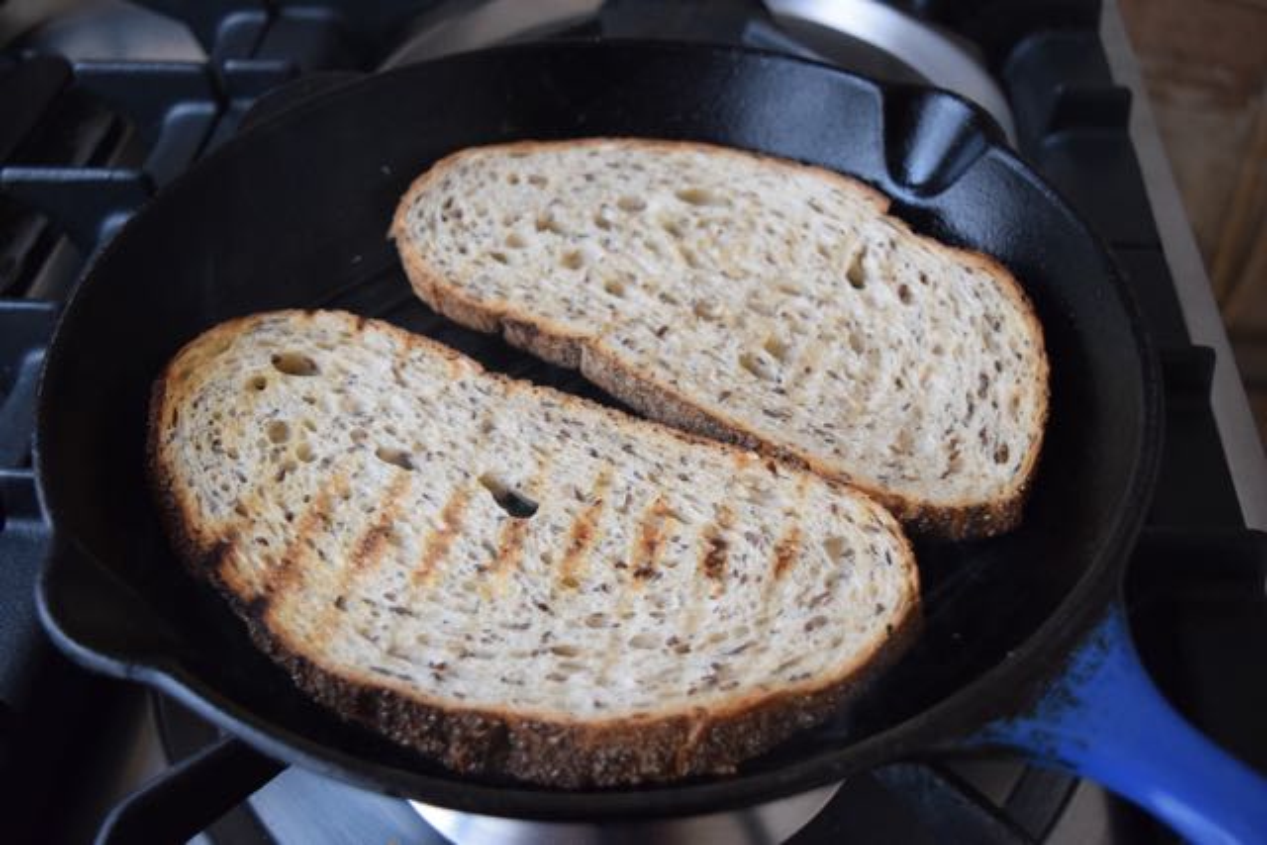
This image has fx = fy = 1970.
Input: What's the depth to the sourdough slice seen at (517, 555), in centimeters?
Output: About 42.9 cm.
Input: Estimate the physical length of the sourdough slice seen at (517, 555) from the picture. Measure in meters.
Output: Maybe 0.165 m.
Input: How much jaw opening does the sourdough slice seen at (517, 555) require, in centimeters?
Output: Probably around 8.4 cm.
